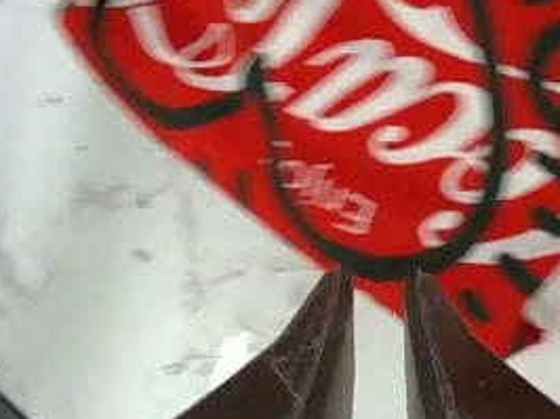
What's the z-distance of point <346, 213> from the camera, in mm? 262 millimeters
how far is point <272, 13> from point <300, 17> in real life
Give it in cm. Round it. 1 centimeter
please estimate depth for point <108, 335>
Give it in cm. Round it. 42 centimeters
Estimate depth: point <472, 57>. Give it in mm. 219 millimeters
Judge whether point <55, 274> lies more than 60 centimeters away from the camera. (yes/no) no
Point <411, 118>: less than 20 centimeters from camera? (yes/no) no
